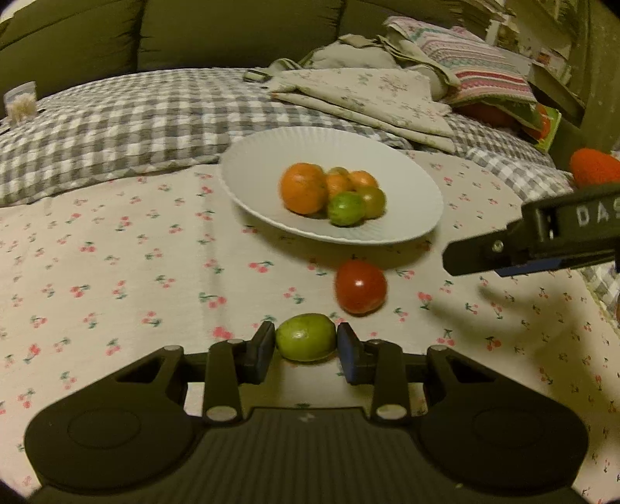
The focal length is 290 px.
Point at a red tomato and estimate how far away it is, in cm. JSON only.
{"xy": [360, 286], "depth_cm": 18.3}
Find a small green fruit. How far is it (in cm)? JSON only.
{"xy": [305, 336], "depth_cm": 14.2}
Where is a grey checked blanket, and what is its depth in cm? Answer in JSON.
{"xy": [116, 120], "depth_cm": 26.5}
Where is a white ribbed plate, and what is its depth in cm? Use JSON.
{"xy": [252, 170], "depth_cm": 26.5}
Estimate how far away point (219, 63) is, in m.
0.605
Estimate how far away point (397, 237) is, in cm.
21.1
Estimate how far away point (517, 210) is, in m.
0.302
